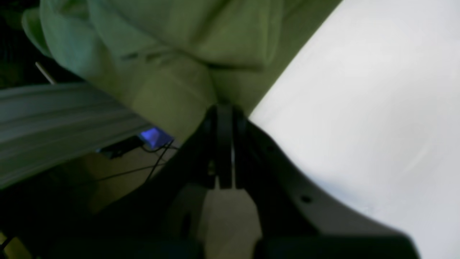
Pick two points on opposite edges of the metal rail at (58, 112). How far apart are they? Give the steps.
Actual span: about 7.5 cm
Edge pixels: (47, 84), (76, 157)
Span in pixels = sqrt((76 - 47)^2 + (157 - 84)^2) = 79 px
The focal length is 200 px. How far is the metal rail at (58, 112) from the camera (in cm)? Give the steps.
Depth = focal length * actual span / span in pixels = 200 * 7.5 / 79 = 19.0 cm
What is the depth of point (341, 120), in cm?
14.5
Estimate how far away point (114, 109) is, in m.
0.221
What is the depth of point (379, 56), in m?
0.128
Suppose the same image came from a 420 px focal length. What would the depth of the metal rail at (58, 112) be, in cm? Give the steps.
Depth = focal length * actual span / span in pixels = 420 * 7.5 / 79 = 39.9 cm
